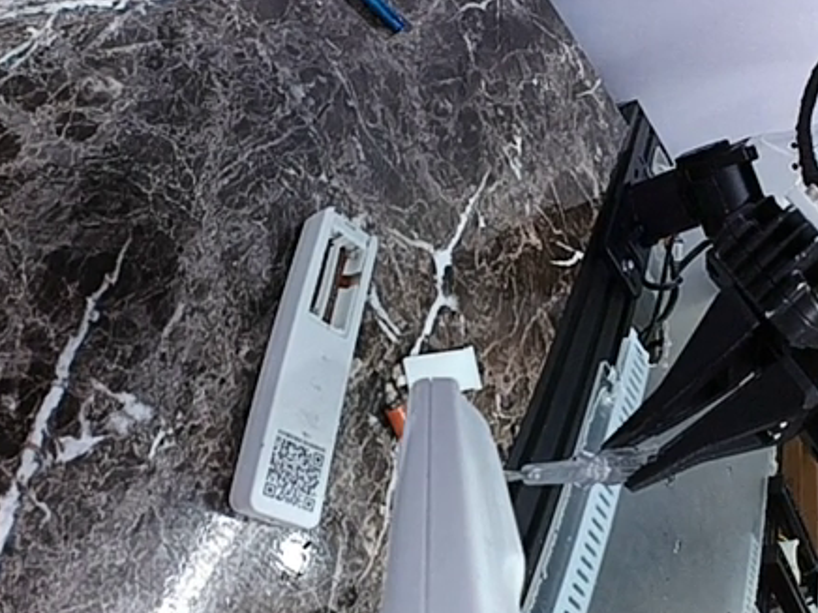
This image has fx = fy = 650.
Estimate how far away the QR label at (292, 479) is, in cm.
27.0
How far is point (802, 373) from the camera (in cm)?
19.8
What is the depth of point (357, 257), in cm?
31.6
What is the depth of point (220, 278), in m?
0.271
